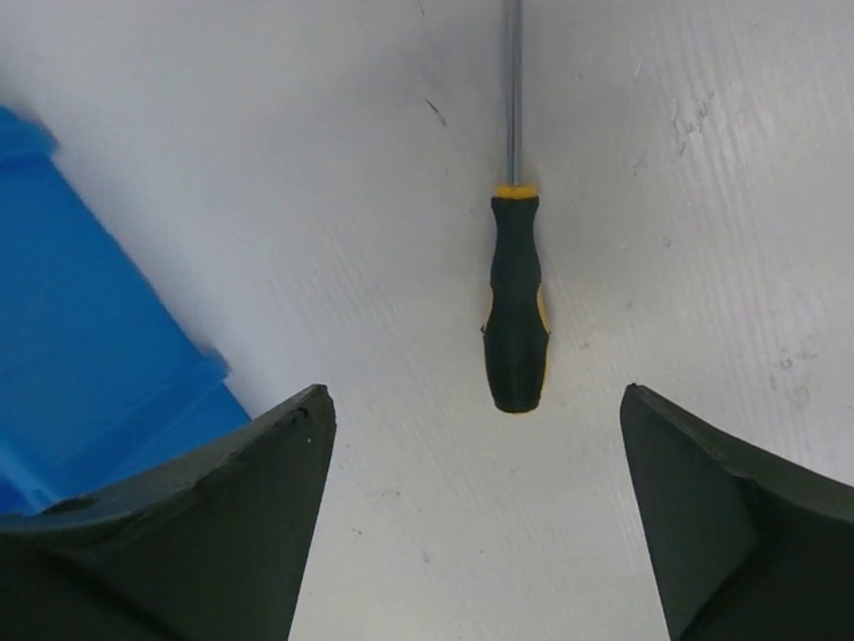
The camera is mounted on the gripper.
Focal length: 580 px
Operator: Distance, please: fingertips to the screwdriver at pixel column 515, row 306.
Robot: 10.3 cm.
Operator: How far is the blue bin at pixel column 36, row 306 laterally from where the fingertips are?
Robot: 18.8 cm to the left.
Operator: What is the distance between the camera and the blue bin at pixel column 36, row 306?
Robot: 24.1 cm.
